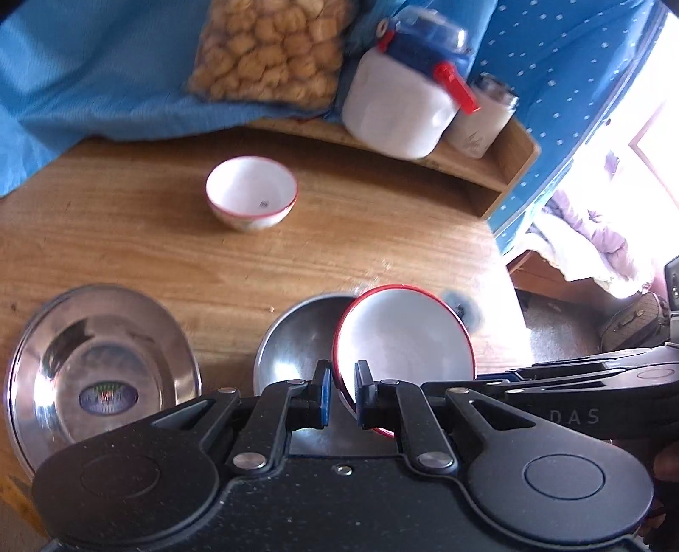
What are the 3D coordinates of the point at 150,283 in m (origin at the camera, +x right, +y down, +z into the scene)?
(-0.160, -0.008, 0.229)

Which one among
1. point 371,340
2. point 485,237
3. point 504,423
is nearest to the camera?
point 504,423

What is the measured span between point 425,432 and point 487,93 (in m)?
0.379

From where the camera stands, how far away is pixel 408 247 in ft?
1.102

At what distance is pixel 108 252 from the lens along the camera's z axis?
0.745 feet

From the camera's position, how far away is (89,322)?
0.574ft

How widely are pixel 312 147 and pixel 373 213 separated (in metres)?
0.130

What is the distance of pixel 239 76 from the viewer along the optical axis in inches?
9.69

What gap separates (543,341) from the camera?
4.412 feet

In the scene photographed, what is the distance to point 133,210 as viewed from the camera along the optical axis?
0.845 feet

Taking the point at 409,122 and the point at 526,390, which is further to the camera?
the point at 409,122

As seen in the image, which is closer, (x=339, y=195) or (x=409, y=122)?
(x=409, y=122)

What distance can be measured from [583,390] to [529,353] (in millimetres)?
261

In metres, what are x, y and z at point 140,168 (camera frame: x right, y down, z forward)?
(-0.230, -0.142, 0.286)

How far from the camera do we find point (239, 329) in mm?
235

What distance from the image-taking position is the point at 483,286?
34.2 centimetres

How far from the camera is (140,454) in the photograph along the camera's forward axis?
0.171 feet

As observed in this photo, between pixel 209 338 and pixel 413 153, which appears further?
pixel 413 153

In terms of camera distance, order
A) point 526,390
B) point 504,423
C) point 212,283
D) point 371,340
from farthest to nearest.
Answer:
point 212,283
point 371,340
point 526,390
point 504,423

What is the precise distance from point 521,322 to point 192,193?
1.286 ft

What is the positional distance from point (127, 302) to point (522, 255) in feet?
4.062

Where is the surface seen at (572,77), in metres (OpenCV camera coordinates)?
(0.315, -0.297, 0.269)

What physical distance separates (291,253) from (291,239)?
1.7 centimetres
